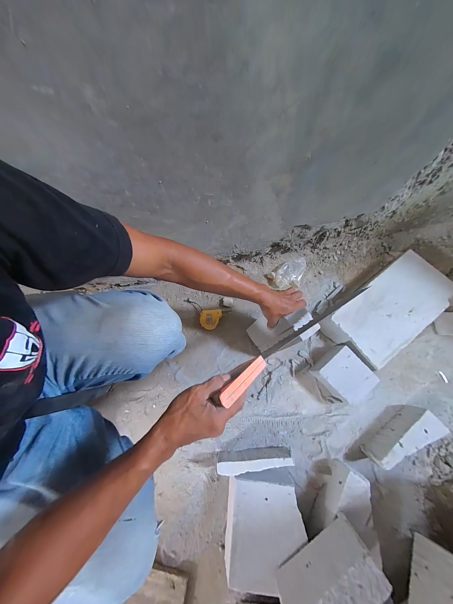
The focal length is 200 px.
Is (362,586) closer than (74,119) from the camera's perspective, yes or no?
No

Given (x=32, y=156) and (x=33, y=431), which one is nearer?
(x=32, y=156)

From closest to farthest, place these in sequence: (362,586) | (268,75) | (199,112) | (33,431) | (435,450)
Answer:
(268,75) < (199,112) < (33,431) < (362,586) < (435,450)

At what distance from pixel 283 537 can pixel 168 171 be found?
2.678 feet

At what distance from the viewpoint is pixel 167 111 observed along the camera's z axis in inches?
10.53

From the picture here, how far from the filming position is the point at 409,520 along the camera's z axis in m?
0.512

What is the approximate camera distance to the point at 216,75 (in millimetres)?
243

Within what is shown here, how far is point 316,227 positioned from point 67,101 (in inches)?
22.49

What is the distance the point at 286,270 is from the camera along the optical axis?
71.7 centimetres

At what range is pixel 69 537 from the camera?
20.7 cm

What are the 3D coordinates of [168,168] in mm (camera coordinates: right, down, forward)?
(-99, -230, 338)

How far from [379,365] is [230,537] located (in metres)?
0.575

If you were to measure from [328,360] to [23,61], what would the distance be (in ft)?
2.526

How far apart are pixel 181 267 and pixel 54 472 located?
395 millimetres

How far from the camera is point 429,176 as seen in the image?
513mm

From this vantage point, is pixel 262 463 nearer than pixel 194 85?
No

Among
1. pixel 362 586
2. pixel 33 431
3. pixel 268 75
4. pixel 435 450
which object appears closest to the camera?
pixel 268 75

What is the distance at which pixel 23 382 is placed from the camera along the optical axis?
23.6 cm

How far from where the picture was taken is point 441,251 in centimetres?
75.3

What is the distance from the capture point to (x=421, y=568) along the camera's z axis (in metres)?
0.426

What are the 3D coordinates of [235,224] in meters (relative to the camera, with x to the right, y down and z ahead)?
(0.021, -0.188, 0.474)

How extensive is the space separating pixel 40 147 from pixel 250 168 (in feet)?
1.050

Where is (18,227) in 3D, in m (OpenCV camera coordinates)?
(-0.185, -0.066, 0.175)
